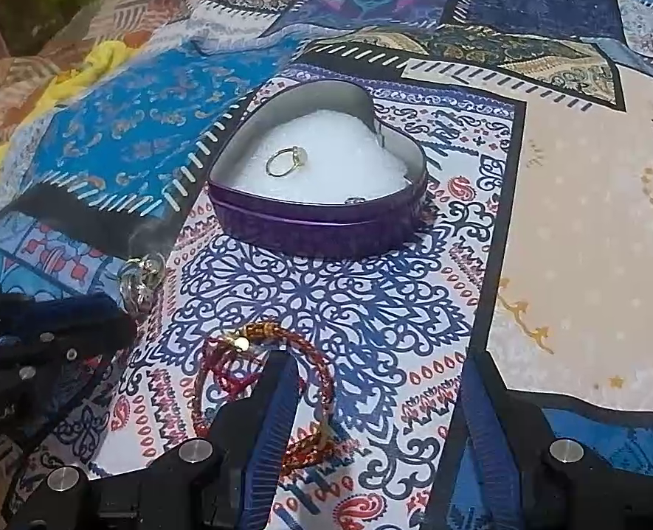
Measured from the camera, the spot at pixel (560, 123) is 25 cm away.
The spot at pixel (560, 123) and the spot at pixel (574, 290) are 13 cm apart.
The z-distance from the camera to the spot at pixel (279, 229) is 20 cm.
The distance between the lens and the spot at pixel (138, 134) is 30 cm.
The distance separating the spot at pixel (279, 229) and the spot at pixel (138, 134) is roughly 17 cm.
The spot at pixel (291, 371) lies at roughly 11 cm from the camera.
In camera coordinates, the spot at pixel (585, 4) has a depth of 45 cm.
